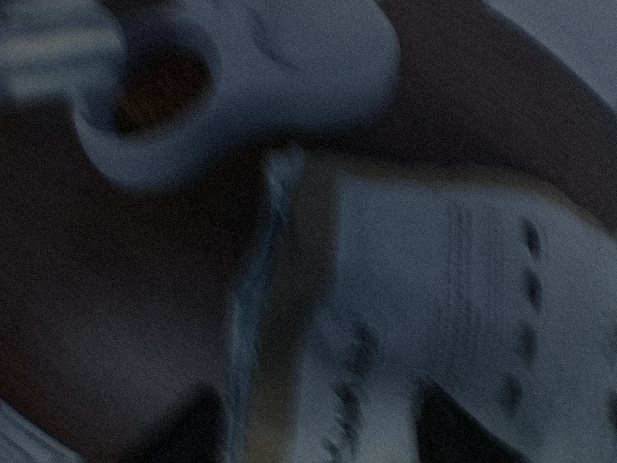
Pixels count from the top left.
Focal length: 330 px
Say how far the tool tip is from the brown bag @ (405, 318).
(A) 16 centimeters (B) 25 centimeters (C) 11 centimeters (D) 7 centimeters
D
